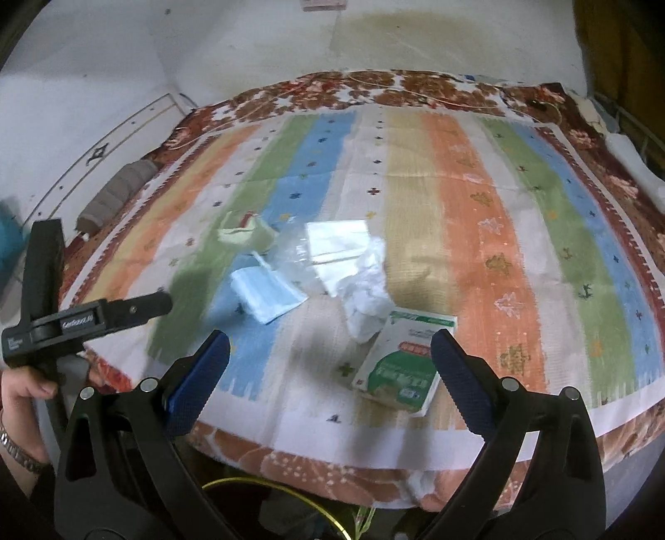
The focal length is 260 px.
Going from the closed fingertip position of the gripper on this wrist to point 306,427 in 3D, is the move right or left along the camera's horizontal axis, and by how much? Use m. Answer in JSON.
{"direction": "left", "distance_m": 0.023}

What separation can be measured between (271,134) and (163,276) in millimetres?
538

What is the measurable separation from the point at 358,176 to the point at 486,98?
2.262ft

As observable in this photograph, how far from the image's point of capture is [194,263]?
0.396 metres

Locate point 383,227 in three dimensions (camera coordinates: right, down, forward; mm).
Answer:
(78, -52, 366)

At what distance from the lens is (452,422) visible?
0.185 m

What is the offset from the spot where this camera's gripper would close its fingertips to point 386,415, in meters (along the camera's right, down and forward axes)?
(0.051, 0.105, 0.073)

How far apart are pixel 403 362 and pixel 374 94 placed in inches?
35.72

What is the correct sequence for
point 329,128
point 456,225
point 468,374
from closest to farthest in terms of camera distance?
point 468,374
point 456,225
point 329,128

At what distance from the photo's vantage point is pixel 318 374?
245 millimetres

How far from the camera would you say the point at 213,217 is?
47.5 centimetres

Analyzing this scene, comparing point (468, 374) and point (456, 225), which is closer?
point (468, 374)

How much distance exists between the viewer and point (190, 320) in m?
0.320

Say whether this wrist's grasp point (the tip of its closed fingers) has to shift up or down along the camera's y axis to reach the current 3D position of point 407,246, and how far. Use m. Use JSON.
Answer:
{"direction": "up", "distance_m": 0.059}

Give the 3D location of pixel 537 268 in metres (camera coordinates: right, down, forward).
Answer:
(0.292, 0.009, 0.272)

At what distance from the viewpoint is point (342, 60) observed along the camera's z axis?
85.0 centimetres

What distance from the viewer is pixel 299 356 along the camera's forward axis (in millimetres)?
262

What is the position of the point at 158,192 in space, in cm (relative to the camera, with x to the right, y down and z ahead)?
(-53.6, -21.9, 64.8)

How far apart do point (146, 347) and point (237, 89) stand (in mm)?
1275

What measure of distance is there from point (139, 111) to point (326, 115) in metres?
1.019

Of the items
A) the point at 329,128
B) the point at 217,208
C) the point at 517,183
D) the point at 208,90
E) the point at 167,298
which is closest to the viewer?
the point at 167,298

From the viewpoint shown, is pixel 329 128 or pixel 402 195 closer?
pixel 402 195

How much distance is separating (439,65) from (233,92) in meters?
1.006

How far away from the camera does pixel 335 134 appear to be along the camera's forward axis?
609 mm

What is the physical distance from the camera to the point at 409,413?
0.198 m

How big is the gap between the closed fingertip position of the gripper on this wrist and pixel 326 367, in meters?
0.140

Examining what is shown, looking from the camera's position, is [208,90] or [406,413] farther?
[208,90]
